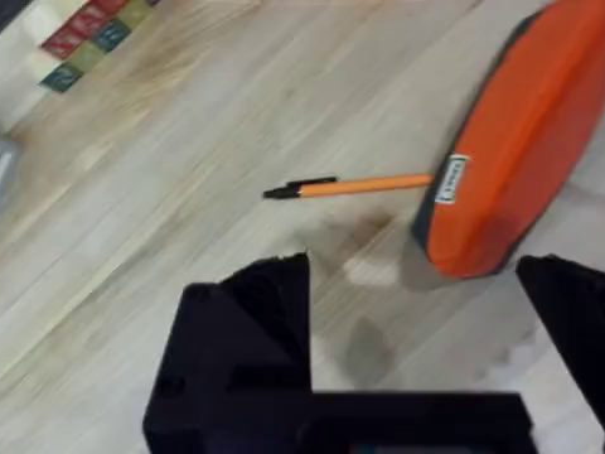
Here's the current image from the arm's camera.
From where the picture was taken, the orange pen @ (352, 187) is about 15 in away.
Point (403, 225) has a depth from the camera of 15 in.
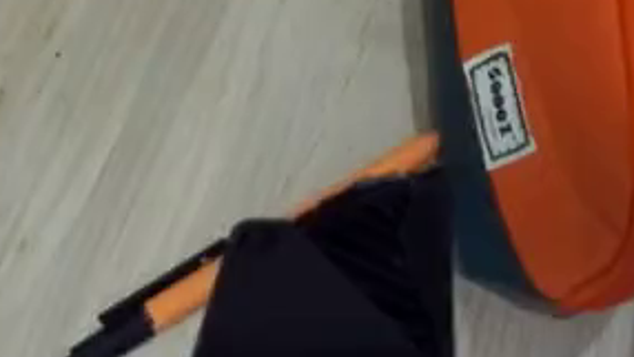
From where the picture was taken, the orange pen @ (182, 300) is about 10 in away.
The bag @ (557, 32) has a depth from the camera of 9 in.
